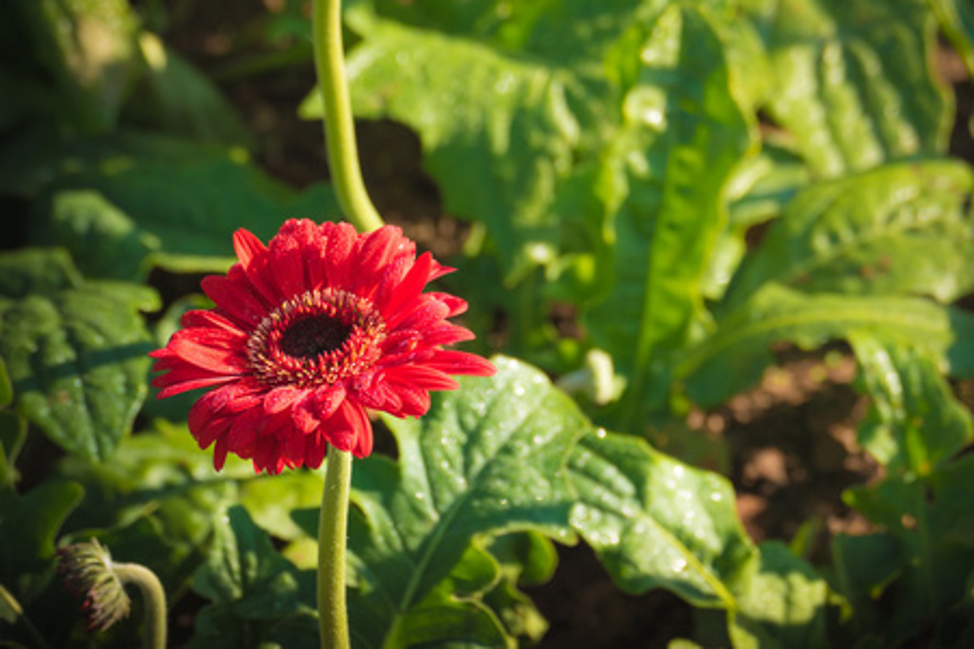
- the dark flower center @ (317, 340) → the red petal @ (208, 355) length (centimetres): 3
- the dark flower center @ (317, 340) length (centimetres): 4
